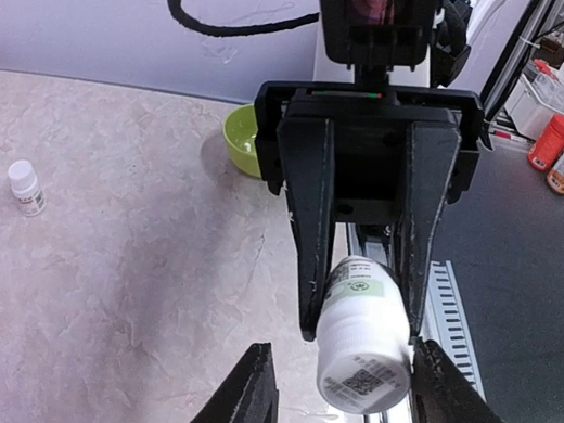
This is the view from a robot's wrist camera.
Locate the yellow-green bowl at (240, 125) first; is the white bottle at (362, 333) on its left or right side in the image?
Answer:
Right.
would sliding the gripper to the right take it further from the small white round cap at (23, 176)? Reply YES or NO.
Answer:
YES.
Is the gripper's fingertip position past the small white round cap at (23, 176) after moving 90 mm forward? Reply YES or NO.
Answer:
NO.
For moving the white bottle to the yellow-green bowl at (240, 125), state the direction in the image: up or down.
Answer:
Up.
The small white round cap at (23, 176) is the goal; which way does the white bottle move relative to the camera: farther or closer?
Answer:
Farther.
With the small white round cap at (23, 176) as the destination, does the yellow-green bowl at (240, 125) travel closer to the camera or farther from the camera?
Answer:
Closer.
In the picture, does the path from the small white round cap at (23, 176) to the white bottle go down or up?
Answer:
Down.
